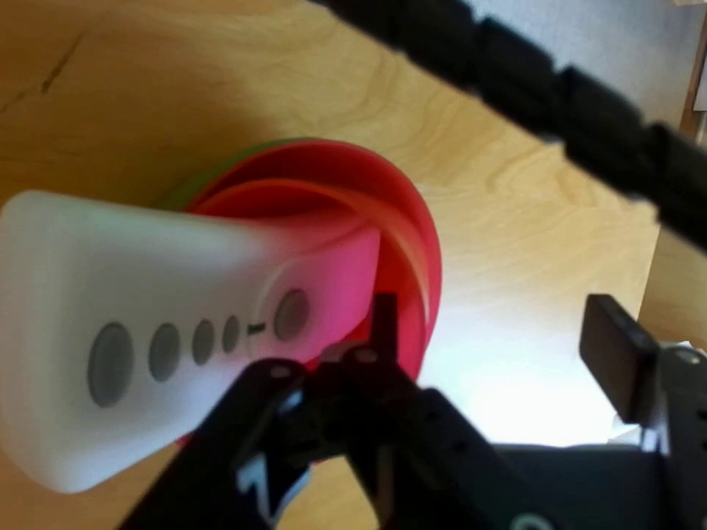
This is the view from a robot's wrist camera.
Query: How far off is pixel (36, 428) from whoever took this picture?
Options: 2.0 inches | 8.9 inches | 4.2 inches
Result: 4.2 inches
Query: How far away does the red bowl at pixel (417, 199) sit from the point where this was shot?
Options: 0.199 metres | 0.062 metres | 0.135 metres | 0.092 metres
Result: 0.199 metres
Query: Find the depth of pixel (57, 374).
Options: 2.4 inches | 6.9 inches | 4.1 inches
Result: 4.1 inches
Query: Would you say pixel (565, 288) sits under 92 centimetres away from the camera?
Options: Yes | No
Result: Yes
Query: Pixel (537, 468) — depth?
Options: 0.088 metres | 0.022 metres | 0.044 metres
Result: 0.088 metres
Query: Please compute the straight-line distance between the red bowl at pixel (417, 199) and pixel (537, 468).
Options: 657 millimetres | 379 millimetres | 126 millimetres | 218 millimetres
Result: 126 millimetres
